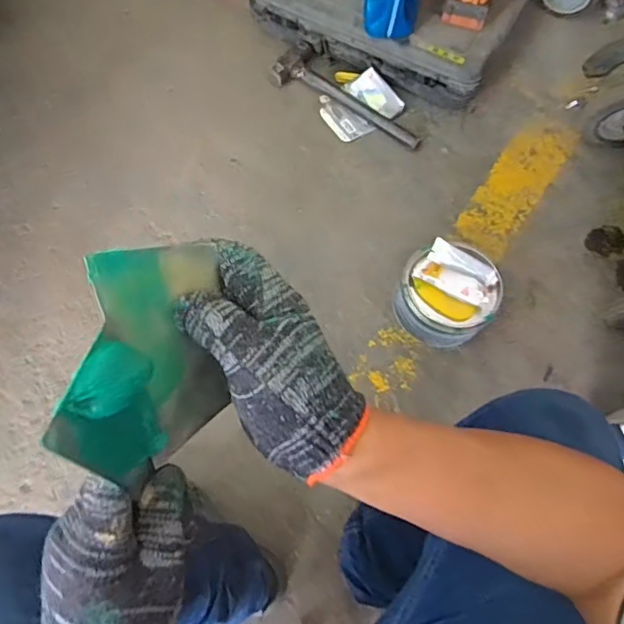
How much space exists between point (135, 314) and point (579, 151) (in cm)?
99.7

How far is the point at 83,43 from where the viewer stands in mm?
1047

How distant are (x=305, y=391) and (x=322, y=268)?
69.5 centimetres

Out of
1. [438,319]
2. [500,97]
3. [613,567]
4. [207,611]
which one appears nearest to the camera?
[613,567]

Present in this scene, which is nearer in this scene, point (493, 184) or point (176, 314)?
point (176, 314)

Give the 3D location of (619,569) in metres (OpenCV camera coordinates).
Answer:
(0.166, 0.140, 0.315)

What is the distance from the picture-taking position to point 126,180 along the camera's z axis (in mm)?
973

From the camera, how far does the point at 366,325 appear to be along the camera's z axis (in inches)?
36.47

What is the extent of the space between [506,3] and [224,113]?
1.970ft

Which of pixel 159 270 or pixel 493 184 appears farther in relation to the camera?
pixel 493 184

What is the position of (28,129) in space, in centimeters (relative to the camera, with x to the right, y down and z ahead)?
(-57.8, -37.3, 99.1)

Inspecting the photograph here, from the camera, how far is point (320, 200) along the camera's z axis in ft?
3.248

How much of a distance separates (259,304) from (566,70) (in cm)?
112.0

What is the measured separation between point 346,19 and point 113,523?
39.31 inches

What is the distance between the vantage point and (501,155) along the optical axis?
104.6 cm

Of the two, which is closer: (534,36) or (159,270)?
(159,270)

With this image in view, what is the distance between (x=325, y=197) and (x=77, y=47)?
631mm

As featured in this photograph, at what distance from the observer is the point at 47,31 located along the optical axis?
41.29 inches

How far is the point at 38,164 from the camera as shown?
0.974 metres

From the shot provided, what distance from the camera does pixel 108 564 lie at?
25.8cm

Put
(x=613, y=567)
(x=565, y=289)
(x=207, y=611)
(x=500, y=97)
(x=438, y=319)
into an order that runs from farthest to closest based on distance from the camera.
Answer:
1. (x=500, y=97)
2. (x=565, y=289)
3. (x=438, y=319)
4. (x=207, y=611)
5. (x=613, y=567)

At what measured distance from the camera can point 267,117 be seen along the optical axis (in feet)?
3.401

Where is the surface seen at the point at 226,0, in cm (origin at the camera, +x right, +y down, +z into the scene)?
(-19.5, -70.1, 112.4)
